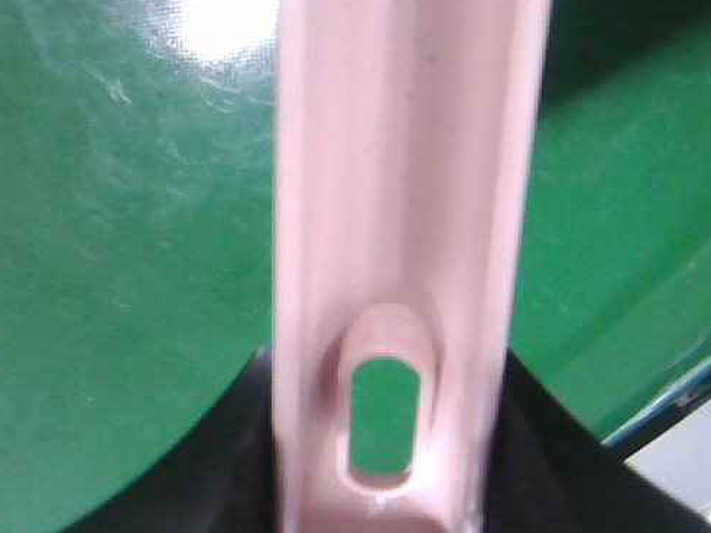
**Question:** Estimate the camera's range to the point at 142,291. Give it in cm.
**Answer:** About 22.1 cm from the camera.

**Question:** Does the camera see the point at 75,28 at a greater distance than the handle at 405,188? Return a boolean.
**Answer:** true

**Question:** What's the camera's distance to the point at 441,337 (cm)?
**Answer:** Roughly 11.3 cm from the viewpoint.

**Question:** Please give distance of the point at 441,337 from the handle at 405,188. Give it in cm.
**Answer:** Straight line: 2.4 cm.

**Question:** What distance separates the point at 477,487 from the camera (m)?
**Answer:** It's roughly 0.077 m from the lens.

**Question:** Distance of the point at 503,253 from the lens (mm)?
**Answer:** It's 99 mm away.

